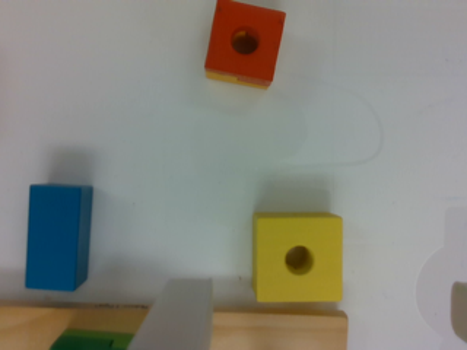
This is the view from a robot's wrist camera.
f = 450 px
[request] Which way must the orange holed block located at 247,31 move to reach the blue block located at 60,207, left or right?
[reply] Left
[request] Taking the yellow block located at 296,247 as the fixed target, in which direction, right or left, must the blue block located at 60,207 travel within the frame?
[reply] Right
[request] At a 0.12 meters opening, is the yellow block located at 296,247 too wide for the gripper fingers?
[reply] No
